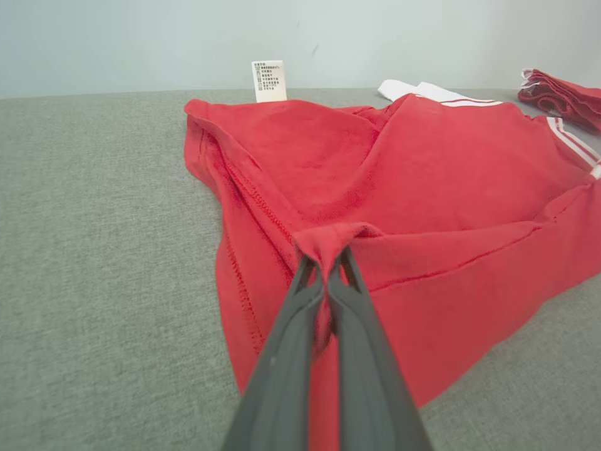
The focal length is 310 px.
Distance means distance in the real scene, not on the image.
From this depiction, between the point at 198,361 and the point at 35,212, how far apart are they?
5.28 inches

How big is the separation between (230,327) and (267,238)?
6.0 centimetres

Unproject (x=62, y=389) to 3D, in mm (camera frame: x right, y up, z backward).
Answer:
(-97, -67, -121)

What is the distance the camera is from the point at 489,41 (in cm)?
63.0

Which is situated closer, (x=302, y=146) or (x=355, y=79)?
(x=302, y=146)

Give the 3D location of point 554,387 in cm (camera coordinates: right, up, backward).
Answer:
(14.0, -9.0, -14.8)

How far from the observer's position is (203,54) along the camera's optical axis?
467 mm

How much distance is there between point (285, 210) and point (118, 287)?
9.9 cm

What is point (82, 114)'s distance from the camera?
26.9 centimetres

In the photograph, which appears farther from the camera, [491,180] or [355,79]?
[355,79]

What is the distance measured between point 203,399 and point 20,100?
0.324 meters

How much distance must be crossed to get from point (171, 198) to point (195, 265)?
0.056m

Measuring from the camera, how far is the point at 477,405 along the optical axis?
137mm

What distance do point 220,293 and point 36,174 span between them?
0.156 meters

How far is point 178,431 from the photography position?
4.60 inches

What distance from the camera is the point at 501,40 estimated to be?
0.639 m

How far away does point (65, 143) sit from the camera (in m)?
0.231

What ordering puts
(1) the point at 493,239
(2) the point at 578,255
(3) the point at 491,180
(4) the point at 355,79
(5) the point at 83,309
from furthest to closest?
1. (4) the point at 355,79
2. (3) the point at 491,180
3. (2) the point at 578,255
4. (1) the point at 493,239
5. (5) the point at 83,309

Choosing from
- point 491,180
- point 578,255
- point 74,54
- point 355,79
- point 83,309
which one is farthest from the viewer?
point 355,79

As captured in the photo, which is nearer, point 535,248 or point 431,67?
point 535,248

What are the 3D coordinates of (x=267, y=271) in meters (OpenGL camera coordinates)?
(-0.019, -0.026, -0.171)

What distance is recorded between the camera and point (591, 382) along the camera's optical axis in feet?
0.499

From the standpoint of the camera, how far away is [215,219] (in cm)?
18.9
